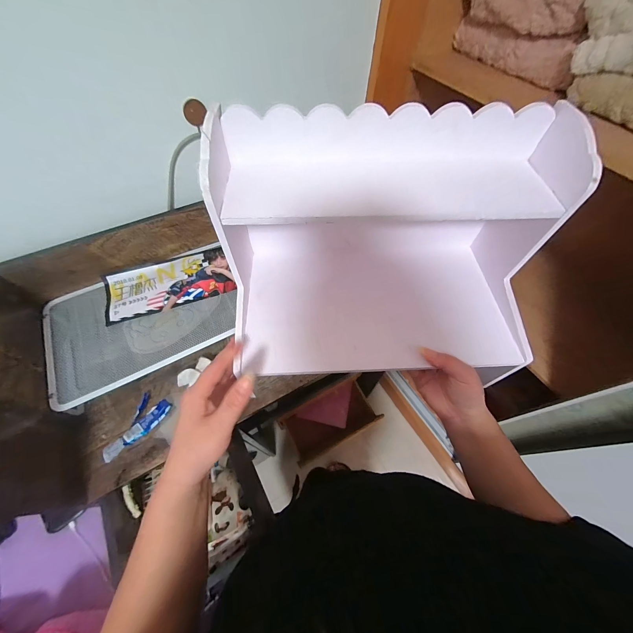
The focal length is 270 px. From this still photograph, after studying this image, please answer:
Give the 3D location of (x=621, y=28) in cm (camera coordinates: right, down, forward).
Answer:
(50.7, -47.9, 44.9)

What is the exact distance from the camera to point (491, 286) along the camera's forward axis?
0.392 m

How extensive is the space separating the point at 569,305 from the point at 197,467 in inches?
40.74

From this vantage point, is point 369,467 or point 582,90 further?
point 369,467

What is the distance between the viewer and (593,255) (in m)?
0.687

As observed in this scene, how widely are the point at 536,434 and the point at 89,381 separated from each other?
1.044 meters

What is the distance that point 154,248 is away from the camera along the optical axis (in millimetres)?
640

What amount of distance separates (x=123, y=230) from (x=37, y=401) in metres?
0.356

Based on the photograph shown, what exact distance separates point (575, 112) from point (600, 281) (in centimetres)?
64.2

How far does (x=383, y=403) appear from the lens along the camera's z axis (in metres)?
1.287

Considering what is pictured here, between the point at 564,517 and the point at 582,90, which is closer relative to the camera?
the point at 564,517

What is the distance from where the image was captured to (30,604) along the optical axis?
0.574 m

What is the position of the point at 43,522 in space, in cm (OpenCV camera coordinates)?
(-65.9, 49.6, 65.0)

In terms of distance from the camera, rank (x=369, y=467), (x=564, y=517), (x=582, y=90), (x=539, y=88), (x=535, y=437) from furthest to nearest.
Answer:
1. (x=369, y=467)
2. (x=535, y=437)
3. (x=539, y=88)
4. (x=582, y=90)
5. (x=564, y=517)

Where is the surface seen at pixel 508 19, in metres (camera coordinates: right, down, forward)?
(0.385, -0.596, 0.540)

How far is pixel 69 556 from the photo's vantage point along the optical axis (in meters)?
0.620

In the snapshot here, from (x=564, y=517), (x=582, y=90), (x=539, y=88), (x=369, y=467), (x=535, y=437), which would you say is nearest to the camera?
(x=564, y=517)

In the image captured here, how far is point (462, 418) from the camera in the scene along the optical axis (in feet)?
1.083

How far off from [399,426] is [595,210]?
1015 mm

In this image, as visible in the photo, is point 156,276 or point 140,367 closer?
point 140,367

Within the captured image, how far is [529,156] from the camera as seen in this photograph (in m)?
0.313

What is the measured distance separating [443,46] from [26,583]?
1.581 metres

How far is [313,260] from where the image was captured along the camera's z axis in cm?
41.2
